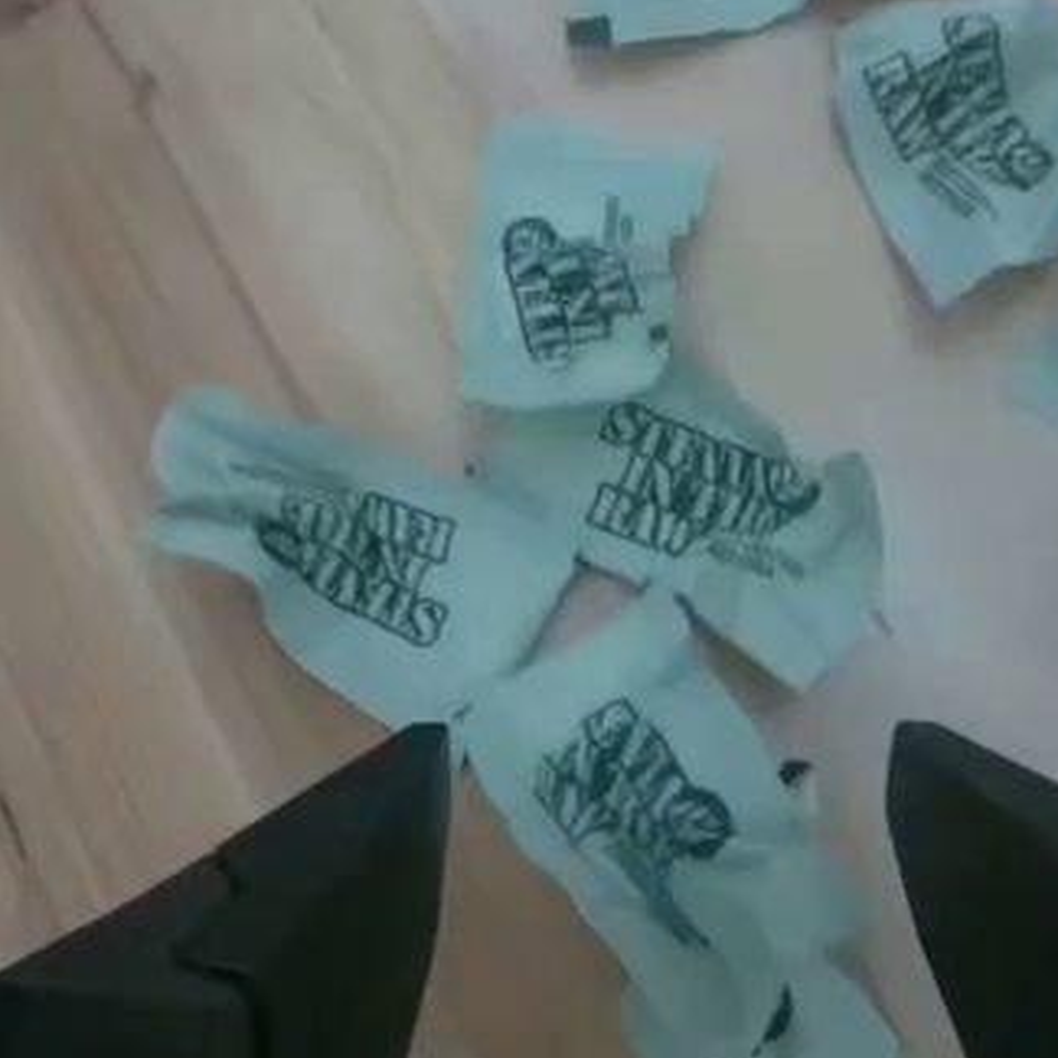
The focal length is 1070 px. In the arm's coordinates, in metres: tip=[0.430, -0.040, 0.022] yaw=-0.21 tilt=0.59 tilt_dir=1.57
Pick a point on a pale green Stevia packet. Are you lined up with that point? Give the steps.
Pale green Stevia packet: pixel (413, 579)
Going straight down, the gripper lands at: (683, 772)
Error right in the picture: about -0.039 m
Error up in the picture: about 0.028 m
Picture right, in the arm's axes = (cos(yaw), sin(yaw)) = (cos(-0.21), sin(-0.21)) = (0.978, -0.208)
Picture up, in the arm's axes = (-sin(yaw), cos(yaw)) = (0.208, 0.978)
Move = error right * picture right + error up * picture up = -0.039 * (0.978, -0.208) + 0.028 * (0.208, 0.978) = (-0.032, 0.035) m
Target = tip + move = (0.430, -0.040) + (-0.032, 0.035) = (0.398, -0.005) m
Length of the move = sqrt((-0.032)^2 + 0.035^2) = 0.047 m
Lined up (within 0.02 m)? 0.047 >= 0.02, so no
